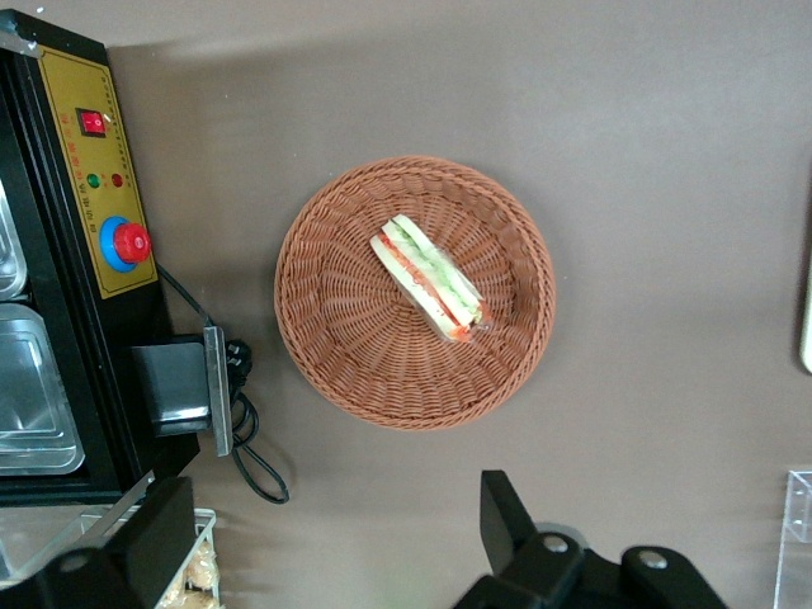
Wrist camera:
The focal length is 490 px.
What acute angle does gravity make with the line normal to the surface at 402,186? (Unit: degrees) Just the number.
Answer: 55
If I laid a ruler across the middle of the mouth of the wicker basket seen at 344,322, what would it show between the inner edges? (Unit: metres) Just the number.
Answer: 0.27
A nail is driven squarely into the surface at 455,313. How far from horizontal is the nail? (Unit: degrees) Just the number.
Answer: 58
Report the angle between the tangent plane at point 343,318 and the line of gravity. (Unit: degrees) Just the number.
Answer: 88
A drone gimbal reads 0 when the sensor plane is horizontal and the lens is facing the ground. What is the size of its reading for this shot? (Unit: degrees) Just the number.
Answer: 16
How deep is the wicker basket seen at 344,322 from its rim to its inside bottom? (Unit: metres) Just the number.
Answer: 0.04
